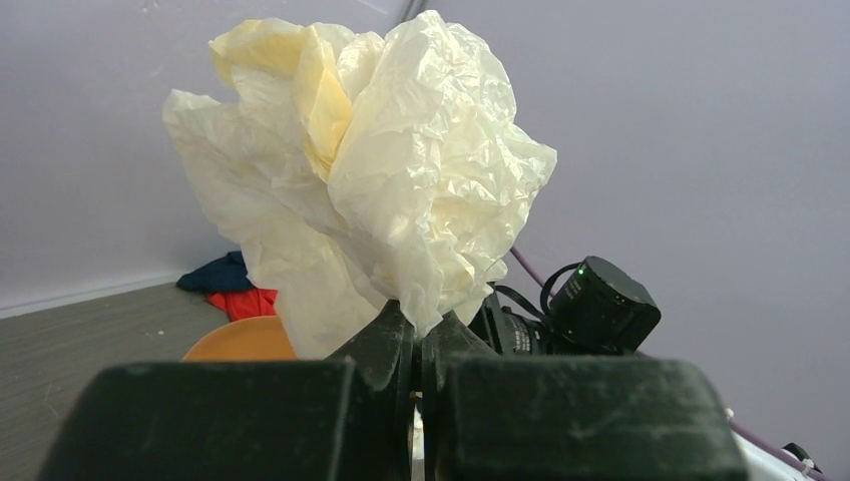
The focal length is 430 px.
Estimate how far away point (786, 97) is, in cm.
57.5
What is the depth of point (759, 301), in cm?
62.4
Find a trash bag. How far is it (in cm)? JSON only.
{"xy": [367, 172], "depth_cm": 11.3}
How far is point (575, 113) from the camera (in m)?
0.721
